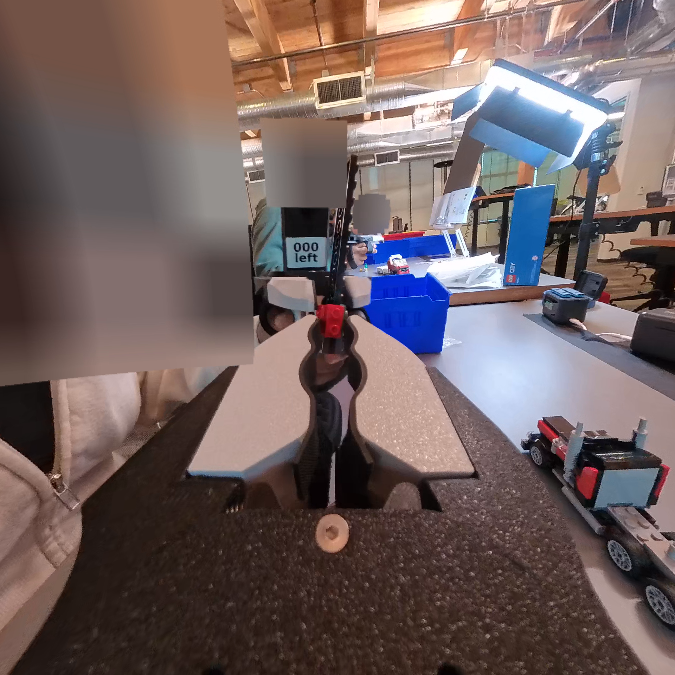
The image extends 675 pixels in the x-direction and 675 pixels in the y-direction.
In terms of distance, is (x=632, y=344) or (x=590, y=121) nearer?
(x=632, y=344)

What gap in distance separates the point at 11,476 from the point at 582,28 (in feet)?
19.901

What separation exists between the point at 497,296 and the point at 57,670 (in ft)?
2.676

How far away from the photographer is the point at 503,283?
726 millimetres

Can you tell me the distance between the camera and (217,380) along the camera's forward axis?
0.089 metres

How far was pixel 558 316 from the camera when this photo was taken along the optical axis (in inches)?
20.97

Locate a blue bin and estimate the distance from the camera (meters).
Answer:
[405, 310], 0.445 meters

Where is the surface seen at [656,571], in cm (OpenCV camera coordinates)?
(17.8, 13.1, 15.8)

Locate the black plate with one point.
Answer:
[342, 233]

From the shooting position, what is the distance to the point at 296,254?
0.904 feet

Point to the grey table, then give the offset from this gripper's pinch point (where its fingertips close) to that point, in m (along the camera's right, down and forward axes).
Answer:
(511, 365), offset (0.257, 0.049, 0.270)

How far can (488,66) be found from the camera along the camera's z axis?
12.197 feet

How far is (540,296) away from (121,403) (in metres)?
0.845

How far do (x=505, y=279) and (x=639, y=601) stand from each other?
68.7 centimetres

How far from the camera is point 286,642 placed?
0.039 metres

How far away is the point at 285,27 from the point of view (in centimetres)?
354.1

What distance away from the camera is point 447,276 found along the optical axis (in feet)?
2.585

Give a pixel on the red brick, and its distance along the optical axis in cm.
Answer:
(330, 320), 13.4 cm

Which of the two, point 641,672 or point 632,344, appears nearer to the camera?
point 641,672

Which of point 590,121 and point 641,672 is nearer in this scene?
point 641,672

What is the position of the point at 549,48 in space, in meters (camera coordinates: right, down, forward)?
(2.897, -3.950, 3.874)
